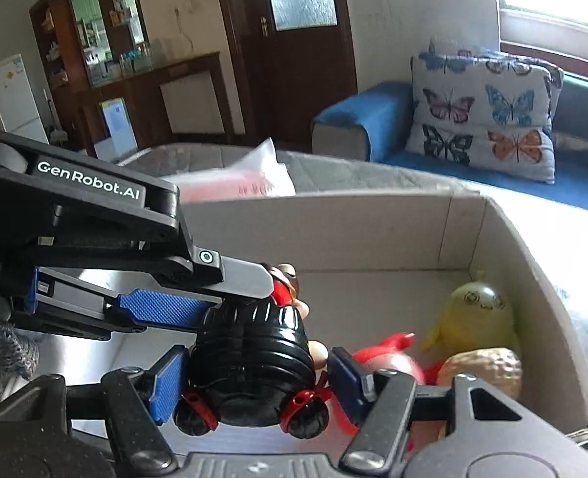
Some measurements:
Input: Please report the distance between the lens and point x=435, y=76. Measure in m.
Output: 1.27 m.
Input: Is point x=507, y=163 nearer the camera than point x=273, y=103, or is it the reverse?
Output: Point x=507, y=163.
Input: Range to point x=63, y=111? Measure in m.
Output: 3.36 m.
